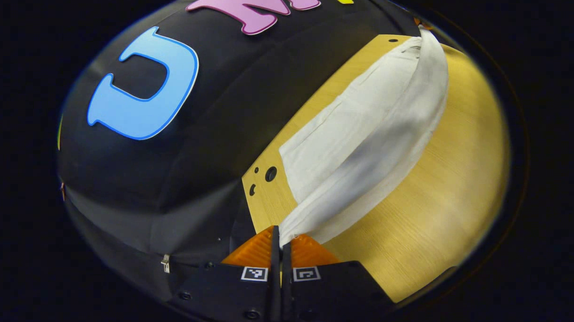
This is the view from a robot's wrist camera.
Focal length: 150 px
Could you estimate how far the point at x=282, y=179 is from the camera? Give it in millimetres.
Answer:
Roughly 417 mm.
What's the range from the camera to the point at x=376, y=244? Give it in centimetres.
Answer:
Its depth is about 17.5 cm.
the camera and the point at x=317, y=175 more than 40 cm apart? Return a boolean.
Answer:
false
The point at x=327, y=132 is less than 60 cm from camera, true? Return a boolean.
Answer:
true
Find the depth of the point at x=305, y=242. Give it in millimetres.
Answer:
Roughly 99 mm from the viewpoint.
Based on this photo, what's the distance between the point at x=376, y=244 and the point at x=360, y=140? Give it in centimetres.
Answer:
About 23.4 cm.
